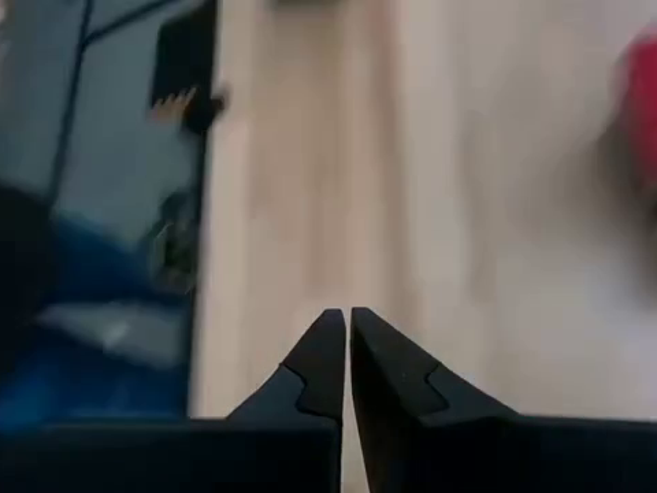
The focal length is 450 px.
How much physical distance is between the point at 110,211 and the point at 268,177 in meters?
1.664

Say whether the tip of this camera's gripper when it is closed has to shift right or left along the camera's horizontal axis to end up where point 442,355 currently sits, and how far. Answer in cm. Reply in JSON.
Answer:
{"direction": "right", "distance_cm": 6.7}

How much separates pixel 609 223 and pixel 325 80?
0.774 feet

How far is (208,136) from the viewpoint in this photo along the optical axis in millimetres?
420

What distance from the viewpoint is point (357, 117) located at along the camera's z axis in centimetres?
35.0

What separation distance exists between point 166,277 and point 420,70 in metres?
0.251

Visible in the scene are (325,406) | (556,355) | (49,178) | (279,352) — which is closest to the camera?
(325,406)

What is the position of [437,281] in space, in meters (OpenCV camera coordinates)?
(0.070, 0.023, 0.294)

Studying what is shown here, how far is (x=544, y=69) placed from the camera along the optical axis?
29.6 cm

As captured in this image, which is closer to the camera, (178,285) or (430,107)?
(430,107)

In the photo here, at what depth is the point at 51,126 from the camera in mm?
2171

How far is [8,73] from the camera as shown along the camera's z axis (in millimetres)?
2533

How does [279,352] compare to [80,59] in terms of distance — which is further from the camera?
[80,59]

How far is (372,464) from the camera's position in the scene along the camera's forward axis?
0.263ft

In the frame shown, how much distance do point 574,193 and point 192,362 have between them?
30.6cm

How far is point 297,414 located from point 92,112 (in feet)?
7.758

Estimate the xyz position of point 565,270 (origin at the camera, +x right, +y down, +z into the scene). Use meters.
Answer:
(0.137, 0.014, 0.263)

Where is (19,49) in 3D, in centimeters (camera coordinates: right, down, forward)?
(-186.3, -118.6, 254.0)

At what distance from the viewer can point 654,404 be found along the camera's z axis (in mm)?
232

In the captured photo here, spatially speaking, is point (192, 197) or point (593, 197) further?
point (192, 197)

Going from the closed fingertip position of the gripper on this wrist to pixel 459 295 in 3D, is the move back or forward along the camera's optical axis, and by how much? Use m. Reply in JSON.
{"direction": "forward", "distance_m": 0.176}

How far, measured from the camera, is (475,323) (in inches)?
10.92

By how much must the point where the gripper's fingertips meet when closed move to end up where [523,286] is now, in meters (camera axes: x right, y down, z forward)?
(0.112, 0.005, 0.161)

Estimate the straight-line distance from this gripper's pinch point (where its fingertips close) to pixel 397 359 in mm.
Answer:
34

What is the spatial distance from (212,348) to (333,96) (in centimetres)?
23.0

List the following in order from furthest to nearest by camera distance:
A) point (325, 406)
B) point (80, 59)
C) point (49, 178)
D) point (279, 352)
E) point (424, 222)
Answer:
point (80, 59) > point (49, 178) > point (279, 352) > point (424, 222) > point (325, 406)

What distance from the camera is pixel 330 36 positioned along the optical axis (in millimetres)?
382
